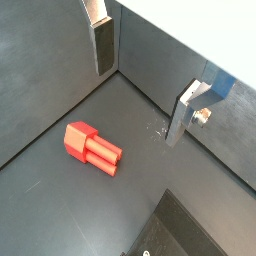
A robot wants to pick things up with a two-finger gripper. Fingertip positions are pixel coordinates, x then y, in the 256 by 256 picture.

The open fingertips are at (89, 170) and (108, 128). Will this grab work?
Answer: Yes

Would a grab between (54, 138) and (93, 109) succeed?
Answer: No

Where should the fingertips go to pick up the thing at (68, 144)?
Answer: [[67, 163], [108, 131]]

